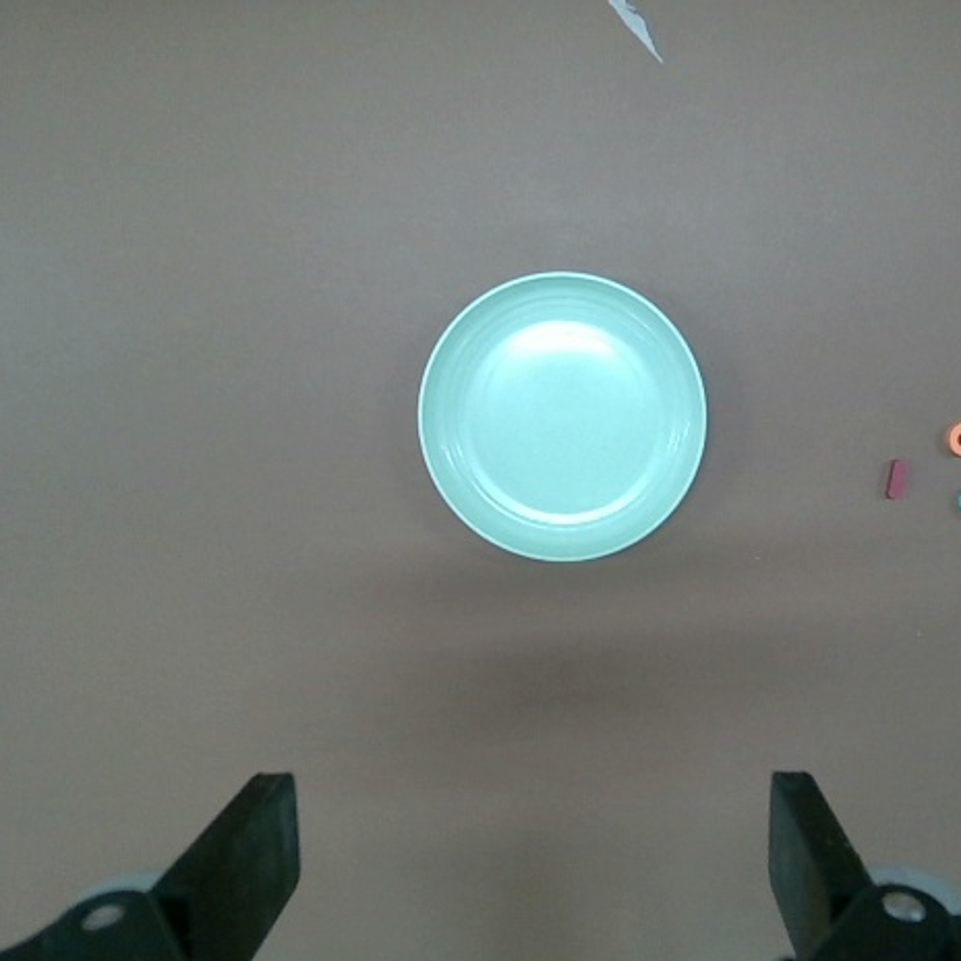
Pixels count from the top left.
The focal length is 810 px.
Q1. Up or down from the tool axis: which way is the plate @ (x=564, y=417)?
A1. Up

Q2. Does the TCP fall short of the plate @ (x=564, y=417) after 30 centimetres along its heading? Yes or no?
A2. Yes

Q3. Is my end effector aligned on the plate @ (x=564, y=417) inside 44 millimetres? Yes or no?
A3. No

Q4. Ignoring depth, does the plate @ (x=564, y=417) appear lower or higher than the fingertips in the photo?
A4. Higher

